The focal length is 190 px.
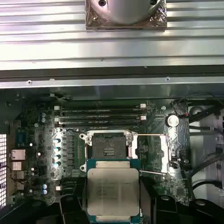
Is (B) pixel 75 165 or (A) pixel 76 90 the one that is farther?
(B) pixel 75 165

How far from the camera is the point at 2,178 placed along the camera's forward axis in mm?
269

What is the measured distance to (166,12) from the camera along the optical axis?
0.365 m

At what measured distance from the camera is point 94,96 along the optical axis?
306 millimetres

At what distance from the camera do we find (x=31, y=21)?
0.364 meters

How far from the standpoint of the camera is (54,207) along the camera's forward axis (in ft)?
0.347

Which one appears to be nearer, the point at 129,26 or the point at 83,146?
the point at 83,146

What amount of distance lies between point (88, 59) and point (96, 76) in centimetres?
19.3

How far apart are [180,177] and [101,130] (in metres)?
0.159

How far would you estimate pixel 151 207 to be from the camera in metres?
0.117

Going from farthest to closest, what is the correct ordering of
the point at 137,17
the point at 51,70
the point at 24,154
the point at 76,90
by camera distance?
the point at 137,17, the point at 24,154, the point at 76,90, the point at 51,70

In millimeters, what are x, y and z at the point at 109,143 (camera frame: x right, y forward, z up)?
(-5, 322, -56)

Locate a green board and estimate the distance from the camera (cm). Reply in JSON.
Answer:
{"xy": [38, 140], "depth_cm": 32.2}

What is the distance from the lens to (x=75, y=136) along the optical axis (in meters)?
0.325

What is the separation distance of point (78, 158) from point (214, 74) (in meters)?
0.240

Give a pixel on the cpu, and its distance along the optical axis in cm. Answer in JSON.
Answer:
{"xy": [112, 189], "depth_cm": 15.3}

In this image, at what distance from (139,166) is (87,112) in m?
0.186

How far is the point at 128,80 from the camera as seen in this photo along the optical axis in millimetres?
185

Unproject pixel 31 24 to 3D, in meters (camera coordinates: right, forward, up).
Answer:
(-0.162, 0.364, 0.177)
